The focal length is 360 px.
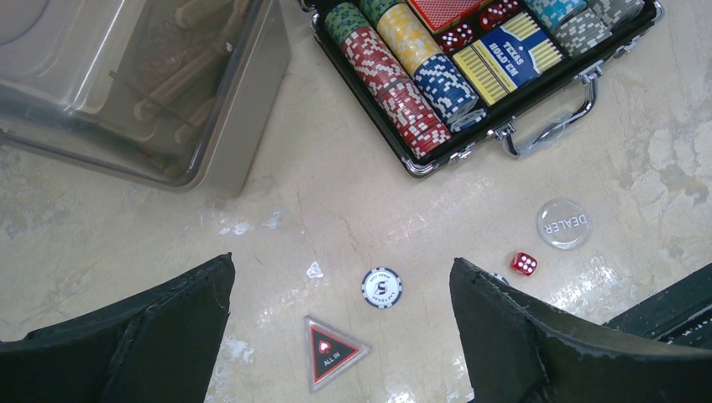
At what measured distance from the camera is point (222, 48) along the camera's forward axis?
273 millimetres

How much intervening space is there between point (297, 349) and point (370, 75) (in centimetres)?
28.1

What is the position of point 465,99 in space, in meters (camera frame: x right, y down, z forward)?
(0.097, -0.098, 0.337)

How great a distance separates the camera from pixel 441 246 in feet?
1.19

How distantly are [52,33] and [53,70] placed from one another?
21 millimetres

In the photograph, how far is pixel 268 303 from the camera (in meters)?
0.37

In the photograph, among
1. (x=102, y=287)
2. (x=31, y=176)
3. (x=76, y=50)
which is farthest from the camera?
(x=31, y=176)

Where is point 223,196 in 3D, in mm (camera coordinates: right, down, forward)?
(-148, -8, 387)

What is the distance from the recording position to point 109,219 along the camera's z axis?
1.289ft

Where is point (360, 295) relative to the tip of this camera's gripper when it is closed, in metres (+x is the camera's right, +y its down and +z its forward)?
(0.007, 0.067, 0.213)

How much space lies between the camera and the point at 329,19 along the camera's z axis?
1.208 feet

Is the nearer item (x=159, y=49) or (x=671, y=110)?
(x=159, y=49)

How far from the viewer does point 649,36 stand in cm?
38.3

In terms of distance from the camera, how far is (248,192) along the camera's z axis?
15.23 inches

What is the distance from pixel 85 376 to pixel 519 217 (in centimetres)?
36.4

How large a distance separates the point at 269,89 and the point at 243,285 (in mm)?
204

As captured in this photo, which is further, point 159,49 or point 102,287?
point 102,287

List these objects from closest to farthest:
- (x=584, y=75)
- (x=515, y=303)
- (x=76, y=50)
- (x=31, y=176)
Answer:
(x=515, y=303), (x=76, y=50), (x=584, y=75), (x=31, y=176)

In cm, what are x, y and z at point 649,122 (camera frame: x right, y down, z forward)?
(29.8, -8.5, 36.9)

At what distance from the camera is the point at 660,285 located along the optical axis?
34.3cm

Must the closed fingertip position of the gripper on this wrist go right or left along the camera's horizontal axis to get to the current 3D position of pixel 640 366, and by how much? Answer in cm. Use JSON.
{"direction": "right", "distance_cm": 4.6}

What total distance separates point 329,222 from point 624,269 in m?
0.29

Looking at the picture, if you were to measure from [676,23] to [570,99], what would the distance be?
5.65 inches

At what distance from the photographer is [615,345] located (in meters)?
0.06

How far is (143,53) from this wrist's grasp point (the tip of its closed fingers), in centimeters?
17.9

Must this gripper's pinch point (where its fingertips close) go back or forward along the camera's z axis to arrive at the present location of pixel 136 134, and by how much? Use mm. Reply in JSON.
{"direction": "forward", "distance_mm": 82}

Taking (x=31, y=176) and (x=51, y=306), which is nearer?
(x=51, y=306)
